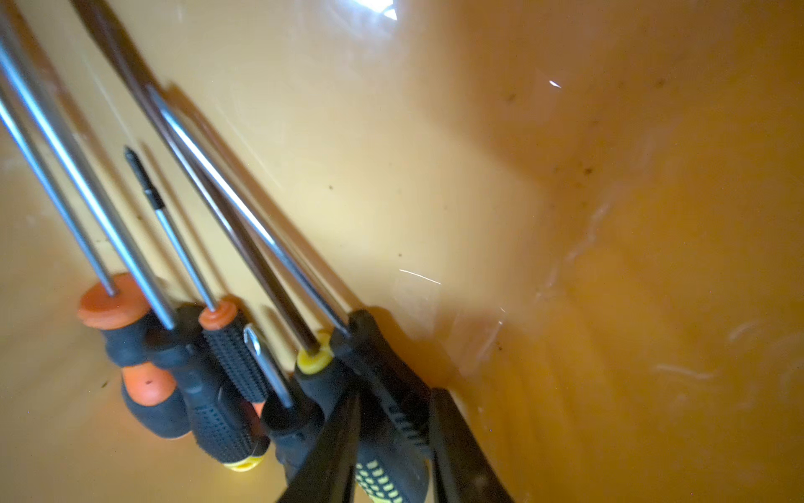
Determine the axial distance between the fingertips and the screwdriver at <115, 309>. 12mm.
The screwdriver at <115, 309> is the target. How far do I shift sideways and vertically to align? 94mm to the left, then 28mm up.
